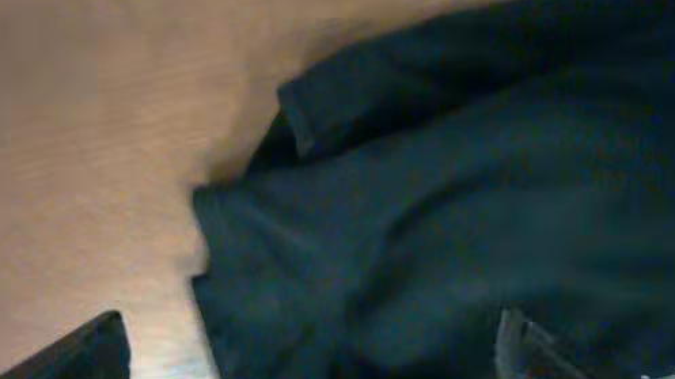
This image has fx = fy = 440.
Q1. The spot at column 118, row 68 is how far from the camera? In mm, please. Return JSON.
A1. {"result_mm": 249}

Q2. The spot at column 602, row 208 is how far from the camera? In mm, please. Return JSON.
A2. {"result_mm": 235}

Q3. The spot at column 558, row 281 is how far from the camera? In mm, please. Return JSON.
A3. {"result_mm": 240}

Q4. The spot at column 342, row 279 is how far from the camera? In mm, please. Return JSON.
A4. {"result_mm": 243}

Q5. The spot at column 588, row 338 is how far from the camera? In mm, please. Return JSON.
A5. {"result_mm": 243}

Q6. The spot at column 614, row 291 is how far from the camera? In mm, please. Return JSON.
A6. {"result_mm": 240}

